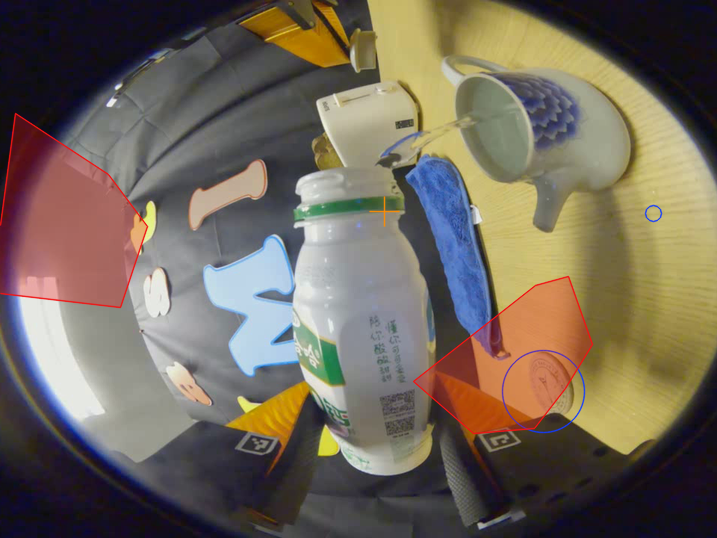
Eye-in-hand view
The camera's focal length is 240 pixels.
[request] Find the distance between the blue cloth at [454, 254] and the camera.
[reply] 361 millimeters or so.
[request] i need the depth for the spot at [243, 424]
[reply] Approximately 74 millimeters.
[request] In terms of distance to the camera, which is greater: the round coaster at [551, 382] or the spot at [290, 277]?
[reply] That's the spot at [290, 277].
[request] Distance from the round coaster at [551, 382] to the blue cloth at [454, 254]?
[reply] Estimated: 267 millimeters.
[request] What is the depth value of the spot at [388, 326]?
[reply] 79 millimeters.
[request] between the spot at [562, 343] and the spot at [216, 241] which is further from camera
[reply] The spot at [216, 241] lies farther out.
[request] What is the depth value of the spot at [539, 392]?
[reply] It's 220 millimeters away.
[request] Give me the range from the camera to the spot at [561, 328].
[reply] Around 172 millimeters.
